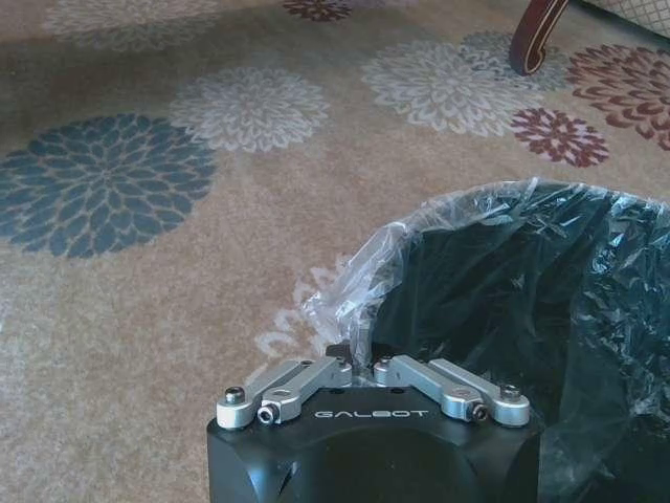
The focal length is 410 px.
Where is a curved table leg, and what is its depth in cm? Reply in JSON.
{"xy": [529, 49], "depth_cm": 101.3}
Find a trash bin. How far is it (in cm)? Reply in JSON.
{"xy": [561, 254], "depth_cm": 23.7}
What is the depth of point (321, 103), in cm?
91.9
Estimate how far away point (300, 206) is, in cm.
71.3
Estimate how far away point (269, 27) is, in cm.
113.5
